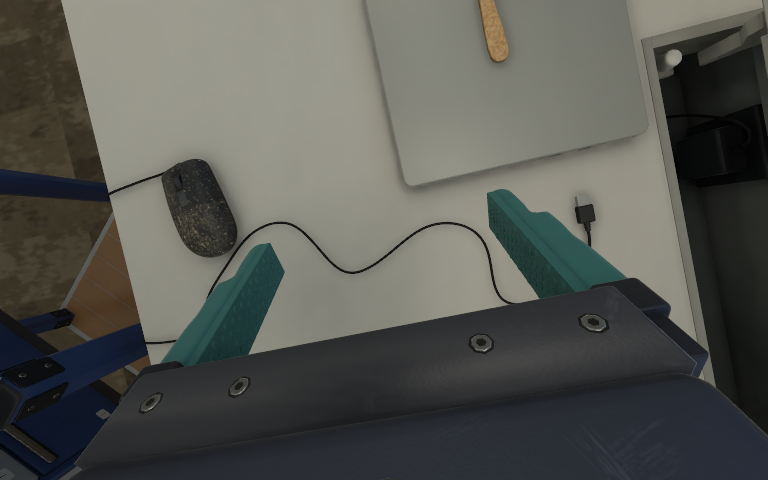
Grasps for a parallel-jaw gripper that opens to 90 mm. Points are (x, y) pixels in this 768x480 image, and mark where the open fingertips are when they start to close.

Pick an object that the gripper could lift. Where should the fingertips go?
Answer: [[195, 257], [237, 195]]

